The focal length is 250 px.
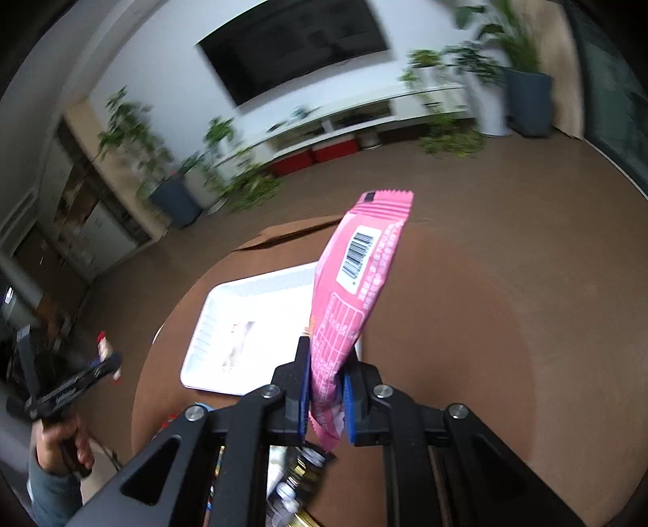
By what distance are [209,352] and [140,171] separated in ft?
9.229

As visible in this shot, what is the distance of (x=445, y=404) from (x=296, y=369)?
8.00 inches

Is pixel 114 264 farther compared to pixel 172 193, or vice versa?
pixel 114 264

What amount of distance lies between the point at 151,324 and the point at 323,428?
194.3cm

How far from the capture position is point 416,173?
1425 millimetres

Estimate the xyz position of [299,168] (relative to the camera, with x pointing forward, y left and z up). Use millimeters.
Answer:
(2049, 229, 981)

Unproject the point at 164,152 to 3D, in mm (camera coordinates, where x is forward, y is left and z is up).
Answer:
(1843, 1594, 1250)

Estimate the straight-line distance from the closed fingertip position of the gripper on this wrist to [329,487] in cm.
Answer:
18.7

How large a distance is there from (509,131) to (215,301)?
8.151 feet

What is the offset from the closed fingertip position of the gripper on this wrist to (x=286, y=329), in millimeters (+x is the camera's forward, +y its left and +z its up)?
(225, 59, -37)

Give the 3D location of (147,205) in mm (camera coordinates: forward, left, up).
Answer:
(2363, 2162, 893)

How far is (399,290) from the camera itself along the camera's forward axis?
1.054ft

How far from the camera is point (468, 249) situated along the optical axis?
0.933m

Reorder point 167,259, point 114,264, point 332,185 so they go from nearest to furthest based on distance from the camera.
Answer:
point 332,185 < point 167,259 < point 114,264

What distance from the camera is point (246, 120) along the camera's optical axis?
181.7 cm

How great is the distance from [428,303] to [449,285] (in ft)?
0.130

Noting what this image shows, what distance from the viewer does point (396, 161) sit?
1.608 m

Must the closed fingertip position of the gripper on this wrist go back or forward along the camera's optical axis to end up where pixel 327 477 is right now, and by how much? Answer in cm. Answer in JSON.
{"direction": "forward", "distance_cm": 6.9}

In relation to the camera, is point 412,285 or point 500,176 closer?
point 412,285

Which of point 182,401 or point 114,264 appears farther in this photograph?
point 114,264

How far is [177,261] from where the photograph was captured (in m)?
1.941

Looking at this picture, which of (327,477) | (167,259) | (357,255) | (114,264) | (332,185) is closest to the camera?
(357,255)

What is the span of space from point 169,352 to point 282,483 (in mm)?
364

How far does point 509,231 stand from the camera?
0.889 meters

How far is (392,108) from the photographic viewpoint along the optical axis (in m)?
1.552

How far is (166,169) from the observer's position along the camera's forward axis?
1.996 metres

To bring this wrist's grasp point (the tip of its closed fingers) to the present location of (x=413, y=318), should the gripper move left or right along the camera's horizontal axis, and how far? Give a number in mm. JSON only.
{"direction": "right", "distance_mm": 106}
